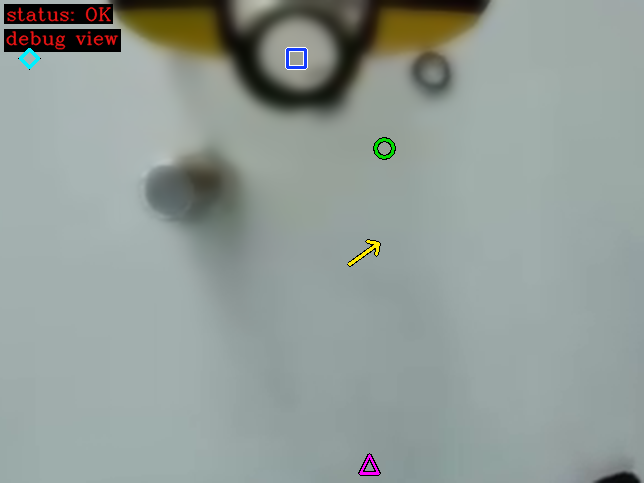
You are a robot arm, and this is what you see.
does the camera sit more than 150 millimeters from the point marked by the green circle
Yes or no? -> Yes
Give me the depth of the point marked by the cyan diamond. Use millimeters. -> 178 millimeters
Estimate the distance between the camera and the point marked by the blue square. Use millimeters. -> 191 millimeters
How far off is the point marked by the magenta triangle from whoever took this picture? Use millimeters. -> 225 millimeters
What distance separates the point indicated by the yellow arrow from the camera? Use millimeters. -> 207 millimeters
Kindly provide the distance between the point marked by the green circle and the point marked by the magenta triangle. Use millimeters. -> 159 millimeters
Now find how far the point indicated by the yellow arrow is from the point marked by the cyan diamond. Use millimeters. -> 187 millimeters
